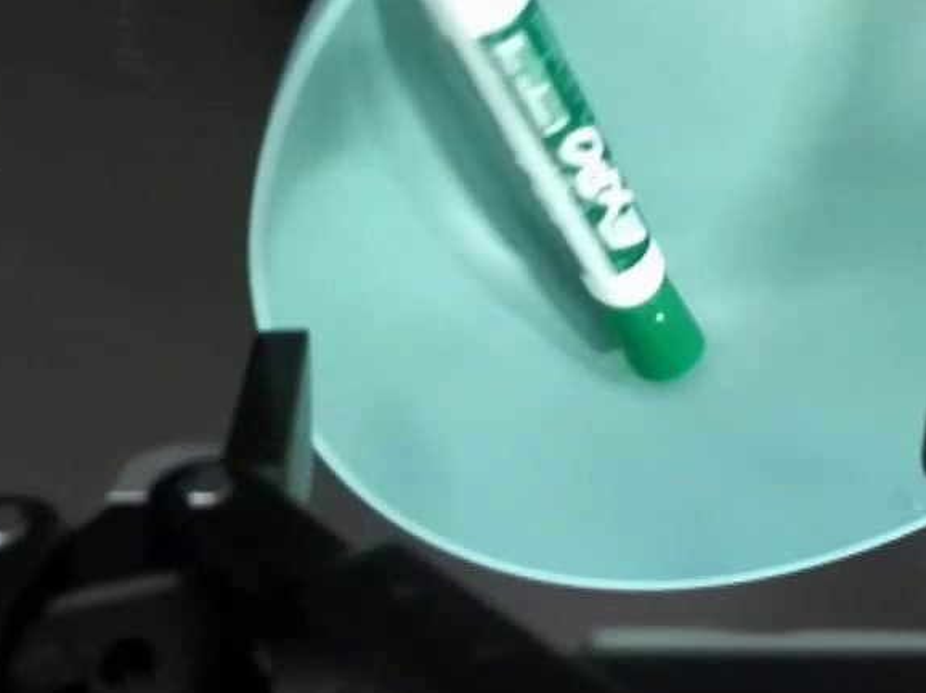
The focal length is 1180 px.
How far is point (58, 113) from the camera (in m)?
0.233
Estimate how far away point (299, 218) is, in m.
0.190
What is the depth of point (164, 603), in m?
0.111
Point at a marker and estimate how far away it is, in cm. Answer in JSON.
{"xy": [549, 130], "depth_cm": 21.7}
